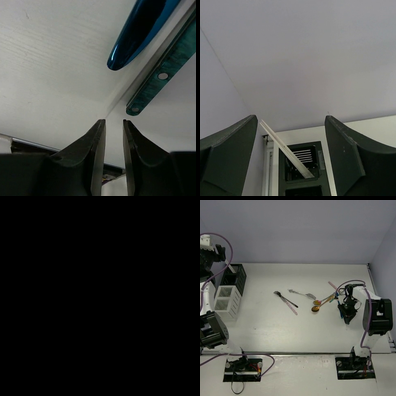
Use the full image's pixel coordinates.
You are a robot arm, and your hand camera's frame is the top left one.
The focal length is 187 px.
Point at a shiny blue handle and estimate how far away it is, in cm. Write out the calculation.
Position in the image: (146, 22)
Edges: (130, 13), (157, 31)
Apparent size = √((157 - 130)² + (31 - 13)²) = 32 px
Real size ≈ 1.7 cm
Distance = focal length × real size / apparent size = 187 × 1.7 / 32 = 9.9 cm
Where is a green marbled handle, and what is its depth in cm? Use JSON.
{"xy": [185, 50], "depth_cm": 10.1}
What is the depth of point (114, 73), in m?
0.133
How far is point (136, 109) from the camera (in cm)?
15.4
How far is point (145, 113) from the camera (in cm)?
17.3
